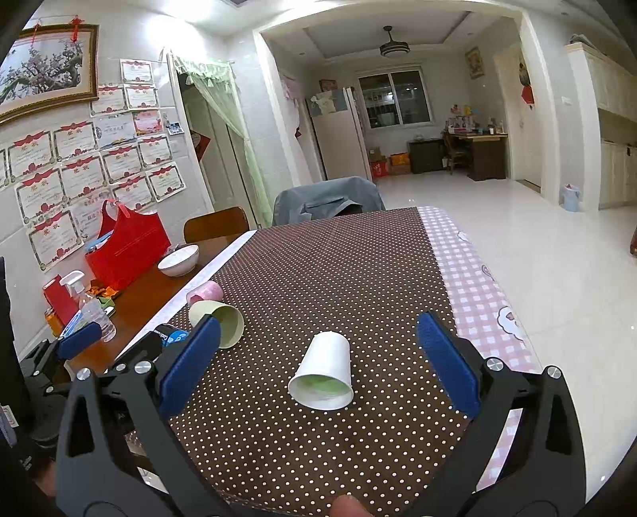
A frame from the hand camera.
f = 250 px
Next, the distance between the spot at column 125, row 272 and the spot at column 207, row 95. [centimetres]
162.7 centimetres
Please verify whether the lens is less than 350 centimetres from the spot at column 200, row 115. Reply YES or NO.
YES
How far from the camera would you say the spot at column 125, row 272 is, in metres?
0.792 metres
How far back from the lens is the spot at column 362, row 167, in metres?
3.751 metres
